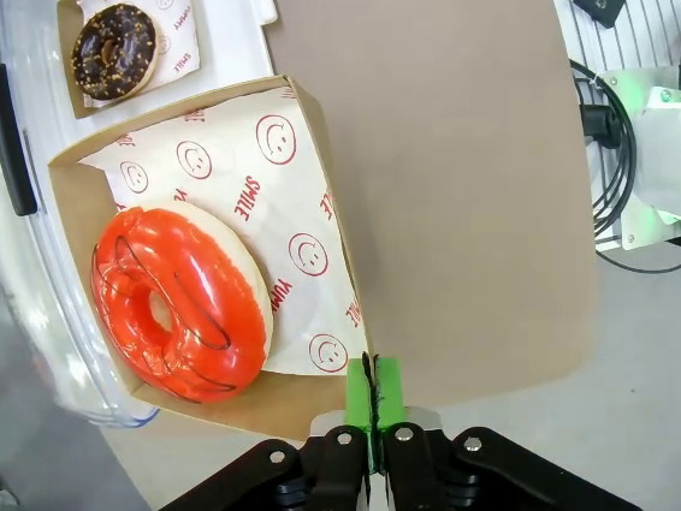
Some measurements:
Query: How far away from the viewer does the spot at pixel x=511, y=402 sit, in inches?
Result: 53.2 inches
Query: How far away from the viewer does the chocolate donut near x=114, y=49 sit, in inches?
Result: 12.8 inches
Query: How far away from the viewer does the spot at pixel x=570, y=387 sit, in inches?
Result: 51.9 inches
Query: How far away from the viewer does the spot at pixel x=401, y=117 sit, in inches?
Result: 14.2 inches
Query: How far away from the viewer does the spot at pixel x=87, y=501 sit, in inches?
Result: 75.7 inches
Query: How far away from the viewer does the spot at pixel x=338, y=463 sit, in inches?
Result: 3.8 inches
